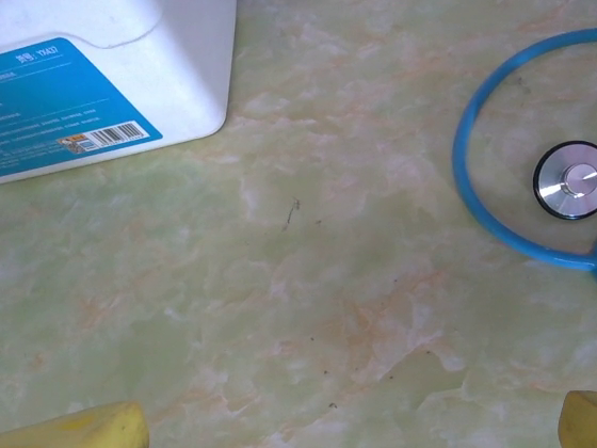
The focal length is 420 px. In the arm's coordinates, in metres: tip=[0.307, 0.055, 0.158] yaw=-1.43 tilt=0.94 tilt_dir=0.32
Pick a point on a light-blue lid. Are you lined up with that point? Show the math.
Light-blue lid: pixel (107, 83)
Spot straight below the gripper: (417, 446)
Error right in the image ≈ -0.181 m
Error up in the image ≈ 0.227 m
Image right, in the arm's axes = (cos(yaw), sin(yaw)) = (cos(-1.43), sin(-1.43)) = (0.140, -0.990)
Image up, in the arm's axes = (-sin(yaw), cos(yaw)) = (0.990, 0.140)
Move = error right × image right + error up × image up = -0.181 × (0.140, -0.990) + 0.227 × (0.990, 0.140) = (0.199, 0.211) m
Goal = tip + move = (0.307, 0.055) + (0.199, 0.211) = (0.506, 0.266) m
Distance to move = √(0.199² + 0.211²) = 0.290 m
Lined up (within 0.02 m)? 0.290 ≥ 0.02, so no
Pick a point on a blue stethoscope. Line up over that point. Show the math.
Blue stethoscope: pixel (576, 179)
Spot straight below the gripper: (417, 446)
Error right in the image ≈ 0.106 m
Error up in the image ≈ 0.134 m
Image right, in the arm's axes = (cos(yaw), sin(yaw)) = (cos(-1.43), sin(-1.43)) = (0.140, -0.990)
Image up, in the arm's axes = (-sin(yaw), cos(yaw)) = (0.990, 0.140)
Move = error right × image right + error up × image up = 0.106 × (0.140, -0.990) + 0.134 × (0.990, 0.140) = (0.147, -0.086) m
Goal = tip + move = (0.307, 0.055) + (0.147, -0.086) = (0.454, -0.031) m
Distance to move = √(0.147² + (-0.086)²) = 0.170 m
Lined up before moving (within 0.02 m)? 0.170 ≥ 0.02, so no
